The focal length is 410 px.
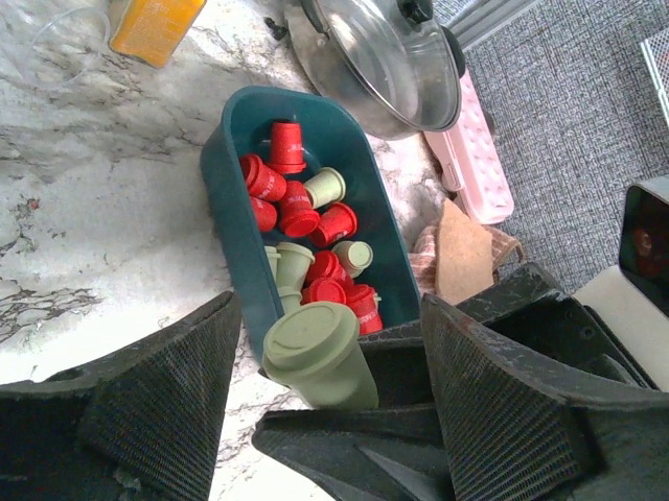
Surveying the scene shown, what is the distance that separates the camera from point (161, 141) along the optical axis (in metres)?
0.32

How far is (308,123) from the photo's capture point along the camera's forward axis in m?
0.38

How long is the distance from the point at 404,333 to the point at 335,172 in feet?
0.83

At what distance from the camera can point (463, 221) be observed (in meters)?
0.53

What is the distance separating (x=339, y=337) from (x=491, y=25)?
28.72 inches

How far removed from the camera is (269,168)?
34.4 centimetres

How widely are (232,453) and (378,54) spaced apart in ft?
1.73

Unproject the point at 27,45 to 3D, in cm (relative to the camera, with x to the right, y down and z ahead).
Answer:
(-20.3, -13.7, 26.9)

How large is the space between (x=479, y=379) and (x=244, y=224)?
0.22 metres

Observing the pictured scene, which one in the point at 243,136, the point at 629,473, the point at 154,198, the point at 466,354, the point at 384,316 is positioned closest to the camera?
the point at 629,473

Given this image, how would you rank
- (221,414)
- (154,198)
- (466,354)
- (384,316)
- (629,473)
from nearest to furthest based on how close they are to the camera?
(629,473), (466,354), (221,414), (154,198), (384,316)

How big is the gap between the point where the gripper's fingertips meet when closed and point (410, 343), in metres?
0.05

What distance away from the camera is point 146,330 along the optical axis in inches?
10.72

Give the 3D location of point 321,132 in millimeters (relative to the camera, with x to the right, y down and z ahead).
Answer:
(-12, -117, 397)

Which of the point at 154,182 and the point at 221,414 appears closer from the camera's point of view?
the point at 221,414

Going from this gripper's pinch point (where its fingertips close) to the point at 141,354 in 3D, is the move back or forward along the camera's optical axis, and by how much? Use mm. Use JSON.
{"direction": "back", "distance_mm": 62}

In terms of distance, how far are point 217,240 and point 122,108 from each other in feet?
0.40

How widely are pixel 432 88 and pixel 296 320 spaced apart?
20.25 inches

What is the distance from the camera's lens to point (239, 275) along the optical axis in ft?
0.99

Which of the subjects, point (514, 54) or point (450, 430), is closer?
point (450, 430)

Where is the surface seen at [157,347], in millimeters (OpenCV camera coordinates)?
(-40, 22, 92)

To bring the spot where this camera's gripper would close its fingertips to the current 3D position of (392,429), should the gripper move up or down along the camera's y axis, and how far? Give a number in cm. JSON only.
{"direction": "down", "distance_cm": 4.0}

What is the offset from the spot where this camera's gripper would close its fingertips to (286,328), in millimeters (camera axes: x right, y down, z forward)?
(-10, 8, -8)

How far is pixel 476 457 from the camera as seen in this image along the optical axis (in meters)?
0.09

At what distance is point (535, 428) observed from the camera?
0.07 meters

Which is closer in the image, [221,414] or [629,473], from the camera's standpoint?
[629,473]

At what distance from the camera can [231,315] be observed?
13.8cm
